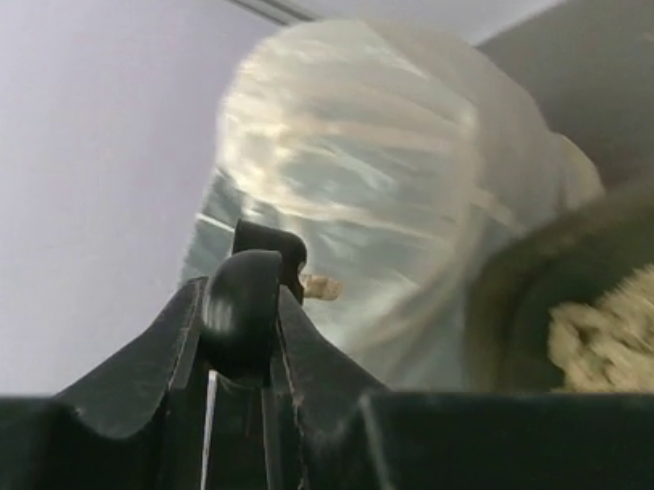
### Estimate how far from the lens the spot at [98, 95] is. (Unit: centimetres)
83.6 centimetres

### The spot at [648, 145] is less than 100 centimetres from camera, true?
Yes

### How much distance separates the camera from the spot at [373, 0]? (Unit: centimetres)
83.4 centimetres

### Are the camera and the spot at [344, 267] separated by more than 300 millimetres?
Yes

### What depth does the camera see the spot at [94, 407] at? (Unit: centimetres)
7.4 centimetres

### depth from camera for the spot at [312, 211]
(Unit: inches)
13.1 inches

